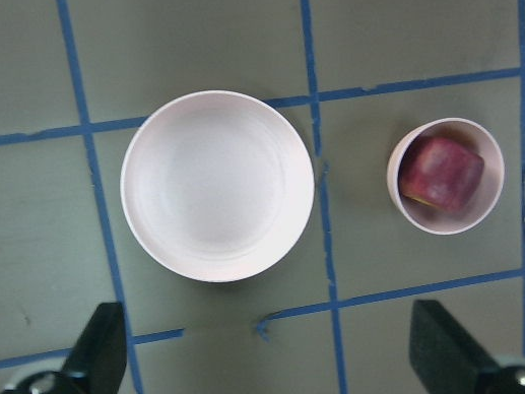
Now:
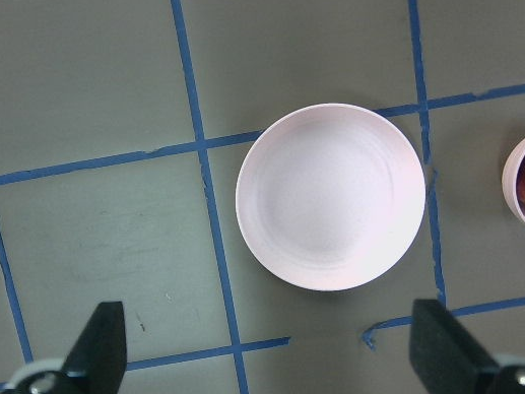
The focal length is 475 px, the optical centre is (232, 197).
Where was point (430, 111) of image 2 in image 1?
[320, 103]
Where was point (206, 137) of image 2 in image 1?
[92, 121]
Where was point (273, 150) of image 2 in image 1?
[162, 138]
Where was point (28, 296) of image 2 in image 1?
out of view
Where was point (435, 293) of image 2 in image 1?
[325, 284]
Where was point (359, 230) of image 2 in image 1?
[251, 220]
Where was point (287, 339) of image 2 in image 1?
[181, 331]
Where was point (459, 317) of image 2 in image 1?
[348, 307]
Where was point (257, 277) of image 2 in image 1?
[147, 268]
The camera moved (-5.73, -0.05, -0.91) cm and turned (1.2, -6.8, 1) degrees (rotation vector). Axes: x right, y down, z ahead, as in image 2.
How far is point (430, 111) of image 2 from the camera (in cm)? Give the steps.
In image 1: (320, 103)
Lens distortion: small
Corrected for the turn = (320, 103) rotated by (-1.2, 6.8, -1) degrees = (378, 109)
Disparity in x = 378 − 430 = -52 px
Pixels from centre = 378 − 232 = 146 px
Depth = (focal length × move right − pixels from centre × move ahead) / disparity = (475 × (-5.73) − 146 × (-0.91)) / (-52) = (-2721.75 − (-132.86)) / (-52) = -2588.89 / (-52) = 49.8 cm
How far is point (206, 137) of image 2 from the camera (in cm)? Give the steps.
In image 1: (92, 121)
Lens distortion: small
Corrected for the turn = (92, 121) rotated by (-1.2, 6.8, -1) degrees = (151, 135)
Disparity in x = 151 − 206 = -55 px
Pixels from centre = 151 − 232 = -81 px
Depth = (focal length × move right − pixels from centre × move ahead) / disparity = (475 × (-5.73) − (-81) × (-0.91)) / (-55) = (-2721.75 − 73.71) / (-55) = -2795.46 / (-55) = 50.8 cm
